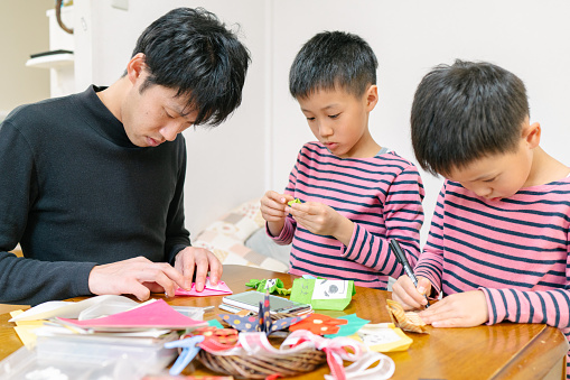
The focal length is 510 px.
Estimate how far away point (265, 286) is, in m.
1.002
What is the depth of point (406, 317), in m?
0.788
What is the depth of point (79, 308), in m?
0.790
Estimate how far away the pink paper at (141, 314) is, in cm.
68.7
